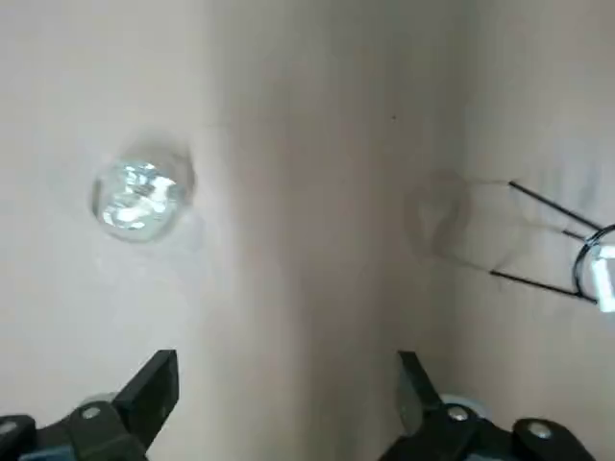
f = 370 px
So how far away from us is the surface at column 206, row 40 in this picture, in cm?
34.9 centimeters
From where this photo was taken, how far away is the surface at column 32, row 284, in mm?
389 millimeters
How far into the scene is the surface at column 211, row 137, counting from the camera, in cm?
37.5 centimeters
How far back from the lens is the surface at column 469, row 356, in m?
0.513 meters
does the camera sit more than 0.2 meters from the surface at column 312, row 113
yes
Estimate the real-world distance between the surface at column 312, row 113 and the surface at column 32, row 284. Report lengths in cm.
34.5 centimeters
